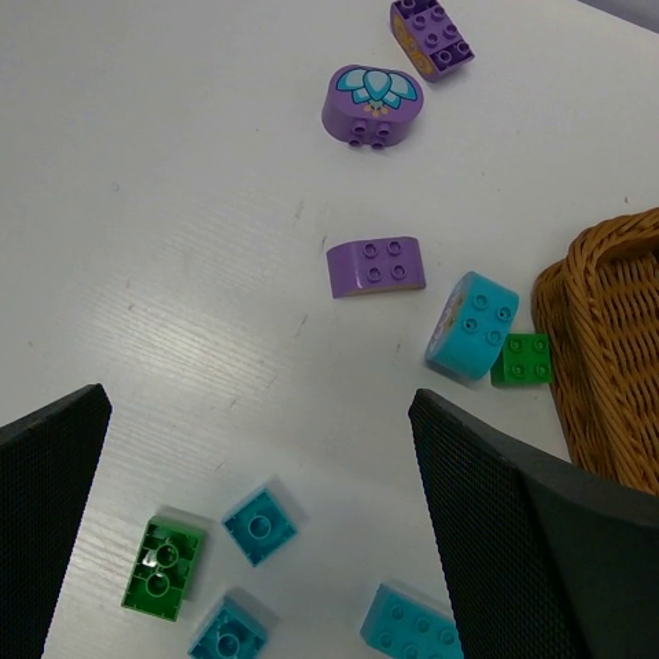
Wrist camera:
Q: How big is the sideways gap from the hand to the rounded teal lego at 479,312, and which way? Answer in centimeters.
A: Right by 12.4cm.
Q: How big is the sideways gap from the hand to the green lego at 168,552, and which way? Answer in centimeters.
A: Left by 5.6cm.
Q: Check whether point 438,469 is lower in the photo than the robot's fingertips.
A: Yes.
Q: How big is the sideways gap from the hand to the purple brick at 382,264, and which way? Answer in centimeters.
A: Right by 6.9cm.
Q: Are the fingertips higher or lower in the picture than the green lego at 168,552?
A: Higher.
